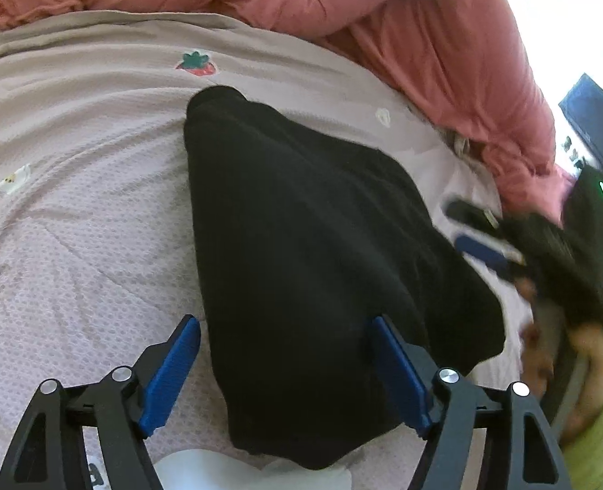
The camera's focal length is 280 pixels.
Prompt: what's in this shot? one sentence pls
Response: A black piece of fabric lies on a pale printed sheet with a coral-pink cover behind it, with blue-tipped gripper fingers in front and another hand-held gripper at the right.

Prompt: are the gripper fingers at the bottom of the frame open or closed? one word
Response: Open

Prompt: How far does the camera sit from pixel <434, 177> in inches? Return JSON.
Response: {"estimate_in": 14.4}

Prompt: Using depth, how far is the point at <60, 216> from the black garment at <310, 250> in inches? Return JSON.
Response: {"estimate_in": 6.3}

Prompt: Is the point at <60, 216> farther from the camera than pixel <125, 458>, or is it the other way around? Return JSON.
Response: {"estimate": "point at <60, 216>"}

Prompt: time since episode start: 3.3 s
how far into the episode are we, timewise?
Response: 3.3 s in

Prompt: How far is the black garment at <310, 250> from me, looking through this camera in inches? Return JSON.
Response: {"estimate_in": 4.7}

